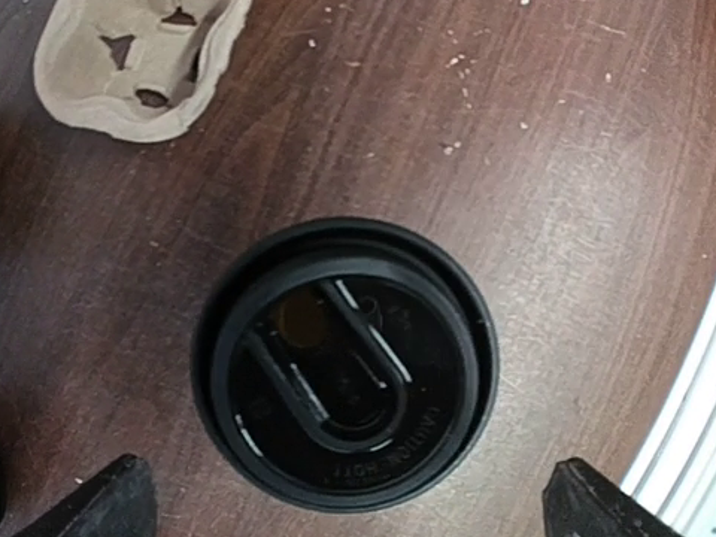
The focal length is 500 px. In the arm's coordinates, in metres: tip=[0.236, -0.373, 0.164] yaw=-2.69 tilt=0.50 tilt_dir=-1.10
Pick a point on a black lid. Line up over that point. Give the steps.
Black lid: pixel (348, 358)
Spot straight below the gripper: (353, 441)
Error right in the image ~ -0.001 m
Error up in the image ~ 0.023 m
Image right, in the arm's axes = (cos(yaw), sin(yaw)) = (cos(-2.69), sin(-2.69)) = (-0.900, -0.436)
Image up, in the arm's axes = (-sin(yaw), cos(yaw)) = (0.436, -0.900)
Move = error right * image right + error up * image up = -0.001 * (-0.900, -0.436) + 0.023 * (0.436, -0.900) = (0.011, -0.020) m
New position = tip + move = (0.236, -0.373) + (0.011, -0.020) = (0.247, -0.393) m
Length of the move = sqrt(0.011**2 + (-0.020)**2) = 0.023 m
Lined up already (within 0.02 m)? 0.023 >= 0.02, so no
